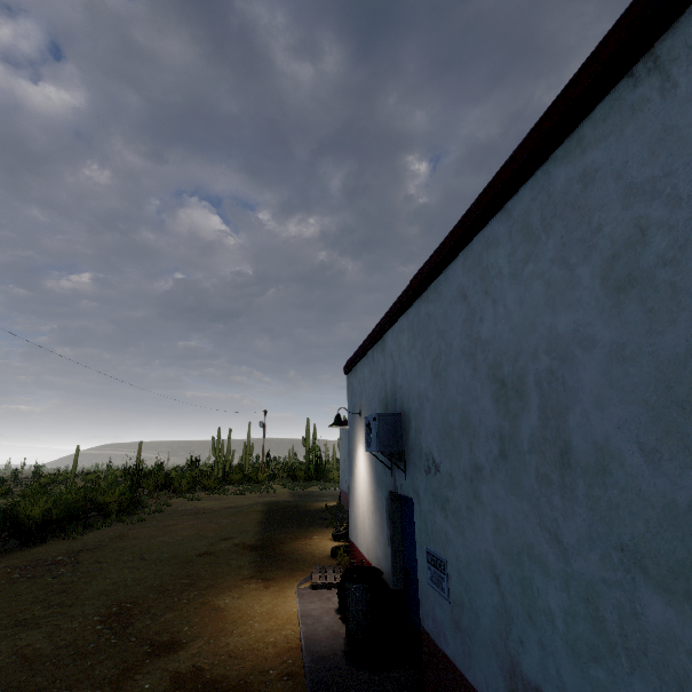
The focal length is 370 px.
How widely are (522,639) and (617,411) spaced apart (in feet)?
6.36

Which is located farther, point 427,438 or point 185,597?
point 185,597

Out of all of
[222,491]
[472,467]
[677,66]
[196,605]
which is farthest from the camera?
[222,491]

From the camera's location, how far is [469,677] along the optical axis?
3.41m

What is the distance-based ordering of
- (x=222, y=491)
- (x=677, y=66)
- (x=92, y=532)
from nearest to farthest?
(x=677, y=66) → (x=92, y=532) → (x=222, y=491)

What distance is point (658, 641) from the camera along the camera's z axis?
1761 millimetres

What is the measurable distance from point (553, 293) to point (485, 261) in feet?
3.15

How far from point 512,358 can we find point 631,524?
131cm

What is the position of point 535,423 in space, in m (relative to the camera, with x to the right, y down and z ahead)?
(1.36, 0.55, 2.63)

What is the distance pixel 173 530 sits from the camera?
47.0ft

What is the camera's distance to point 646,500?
183 centimetres

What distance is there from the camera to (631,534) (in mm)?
1901

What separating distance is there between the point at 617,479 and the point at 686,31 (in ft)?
7.32

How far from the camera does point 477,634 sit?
3.30m

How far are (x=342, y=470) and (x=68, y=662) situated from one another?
14.6m

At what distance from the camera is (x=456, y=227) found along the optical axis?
3745mm

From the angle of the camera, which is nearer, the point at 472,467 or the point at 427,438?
the point at 472,467

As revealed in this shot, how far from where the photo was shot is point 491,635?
10.1ft

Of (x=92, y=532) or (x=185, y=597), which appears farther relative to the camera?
(x=92, y=532)

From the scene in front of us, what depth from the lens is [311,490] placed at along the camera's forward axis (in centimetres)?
3457

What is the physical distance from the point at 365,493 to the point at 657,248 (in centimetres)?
683

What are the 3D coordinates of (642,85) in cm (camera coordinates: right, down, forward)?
(157, -138, 189)

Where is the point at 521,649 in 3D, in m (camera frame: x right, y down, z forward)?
(1.28, 2.22, 2.72)
